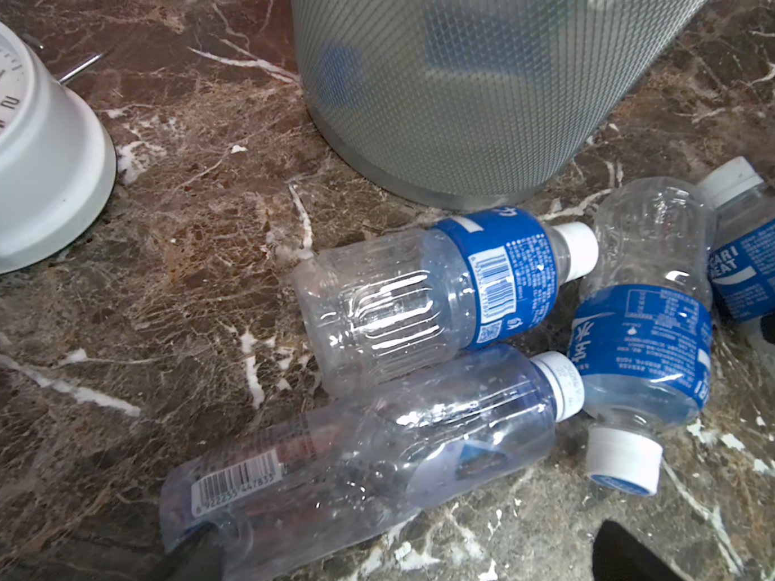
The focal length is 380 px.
Poking the barcode located at (496, 287) so it drifts toward the blue-labelled bottle located at (643, 324): left or right side, as the camera sees it?
A: right
B: left
Answer: B
Which vertical edge of the frame is not the closest one to the blue-labelled bottle located at (643, 324), left or right?
A: left
B: right
Answer: A
If the gripper sweeps from the far left of the camera view to the far right, does it pass the barcode located at (496, 287) before or after passing its current position?
A: before
B: after
Answer: B
